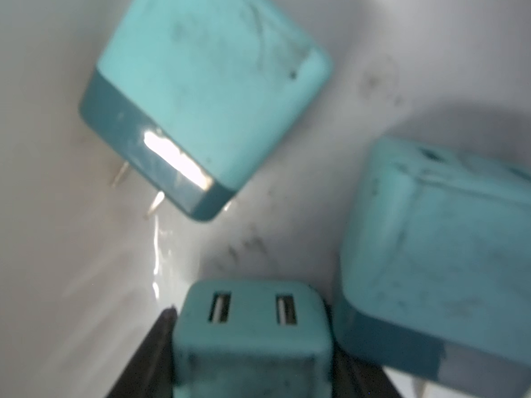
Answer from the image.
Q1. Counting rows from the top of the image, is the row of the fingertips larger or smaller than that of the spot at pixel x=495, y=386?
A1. smaller

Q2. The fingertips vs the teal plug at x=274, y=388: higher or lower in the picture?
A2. higher

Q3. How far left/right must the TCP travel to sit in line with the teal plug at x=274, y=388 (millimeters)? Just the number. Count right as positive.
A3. +9

